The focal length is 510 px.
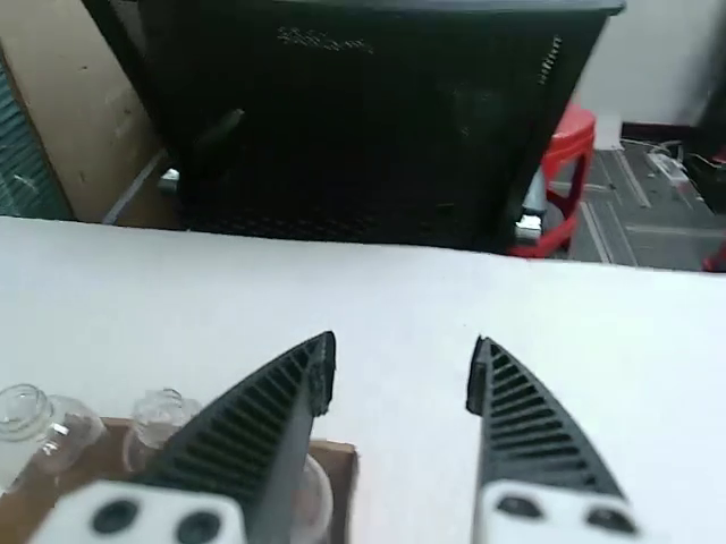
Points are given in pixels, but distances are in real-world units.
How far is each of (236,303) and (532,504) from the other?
357 millimetres

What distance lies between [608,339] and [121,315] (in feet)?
1.195

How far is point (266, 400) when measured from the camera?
4.06 inches

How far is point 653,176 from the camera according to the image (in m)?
1.675

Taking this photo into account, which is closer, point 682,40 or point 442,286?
point 442,286

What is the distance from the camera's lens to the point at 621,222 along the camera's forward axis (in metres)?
1.493

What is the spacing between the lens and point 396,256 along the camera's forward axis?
43.9cm

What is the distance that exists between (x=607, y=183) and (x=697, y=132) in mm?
374

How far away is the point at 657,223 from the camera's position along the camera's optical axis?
1.487m

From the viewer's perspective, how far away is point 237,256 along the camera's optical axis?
450 millimetres

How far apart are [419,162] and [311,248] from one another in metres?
0.154

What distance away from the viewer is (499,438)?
90mm

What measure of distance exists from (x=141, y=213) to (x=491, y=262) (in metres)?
1.046

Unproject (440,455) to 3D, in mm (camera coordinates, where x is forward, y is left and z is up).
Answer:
(306, -50, -112)

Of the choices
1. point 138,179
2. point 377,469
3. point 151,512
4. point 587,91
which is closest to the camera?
point 151,512

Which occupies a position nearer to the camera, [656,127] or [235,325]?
[235,325]

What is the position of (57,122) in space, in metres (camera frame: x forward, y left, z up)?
(0.983, 0.567, 0.272)

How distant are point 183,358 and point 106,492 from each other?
0.315 meters

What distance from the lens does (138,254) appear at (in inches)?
18.07

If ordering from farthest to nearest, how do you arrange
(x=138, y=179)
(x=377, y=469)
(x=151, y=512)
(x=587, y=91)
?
(x=587, y=91) > (x=138, y=179) > (x=377, y=469) > (x=151, y=512)

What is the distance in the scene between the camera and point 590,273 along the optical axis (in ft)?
1.365

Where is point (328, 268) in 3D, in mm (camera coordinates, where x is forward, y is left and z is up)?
(434, 23, -2)
